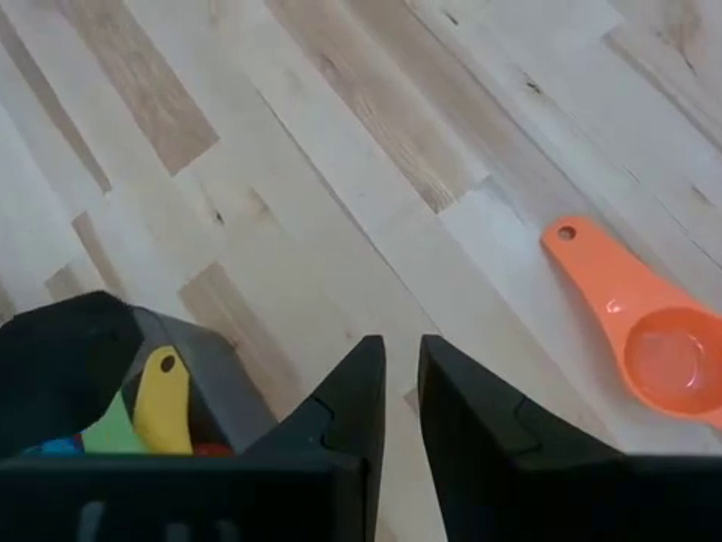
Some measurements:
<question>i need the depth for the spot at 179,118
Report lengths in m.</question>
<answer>Roughly 0.372 m</answer>
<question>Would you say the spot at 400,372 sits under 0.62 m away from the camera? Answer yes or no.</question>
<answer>Yes</answer>
